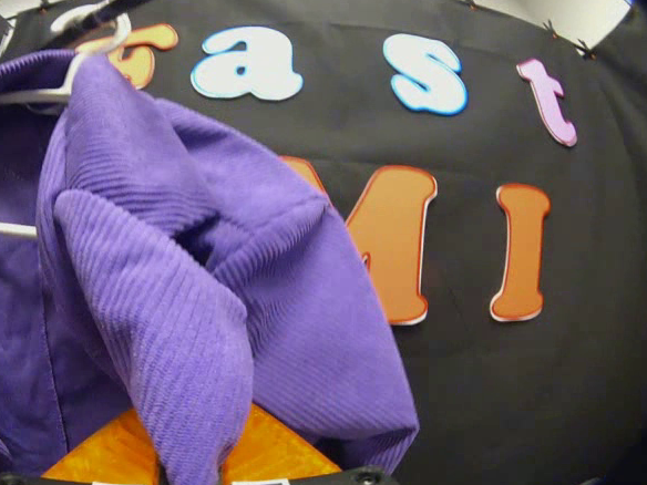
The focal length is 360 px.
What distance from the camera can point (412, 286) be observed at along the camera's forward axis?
651 mm

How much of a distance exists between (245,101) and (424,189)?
419 millimetres

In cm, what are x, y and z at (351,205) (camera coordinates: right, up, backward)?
(5.5, 7.6, -66.2)

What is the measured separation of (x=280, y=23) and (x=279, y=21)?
0.035ft

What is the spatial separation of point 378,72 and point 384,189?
320 mm

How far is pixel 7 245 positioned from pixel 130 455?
0.175 metres

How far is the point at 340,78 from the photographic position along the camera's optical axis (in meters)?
0.718

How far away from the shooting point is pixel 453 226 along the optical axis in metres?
0.682

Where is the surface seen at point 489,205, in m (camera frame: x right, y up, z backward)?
(0.365, 0.081, -0.701)

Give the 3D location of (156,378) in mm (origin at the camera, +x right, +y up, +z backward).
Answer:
(-47, -48, -91)

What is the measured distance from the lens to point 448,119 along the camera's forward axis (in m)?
0.725

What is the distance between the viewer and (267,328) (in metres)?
0.171

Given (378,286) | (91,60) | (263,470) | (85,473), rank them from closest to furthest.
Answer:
(85,473)
(263,470)
(91,60)
(378,286)

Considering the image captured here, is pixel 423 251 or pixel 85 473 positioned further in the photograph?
pixel 423 251

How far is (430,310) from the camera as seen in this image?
0.652 metres

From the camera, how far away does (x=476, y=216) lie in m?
0.693

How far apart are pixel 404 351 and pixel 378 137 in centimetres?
46.2

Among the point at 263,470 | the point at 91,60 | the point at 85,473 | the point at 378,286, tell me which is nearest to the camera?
the point at 85,473

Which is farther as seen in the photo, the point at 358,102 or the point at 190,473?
the point at 358,102

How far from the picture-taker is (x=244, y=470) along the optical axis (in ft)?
0.266

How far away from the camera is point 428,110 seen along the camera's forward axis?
2.371ft

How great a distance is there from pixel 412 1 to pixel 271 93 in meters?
0.609

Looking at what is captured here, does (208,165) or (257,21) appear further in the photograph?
(257,21)
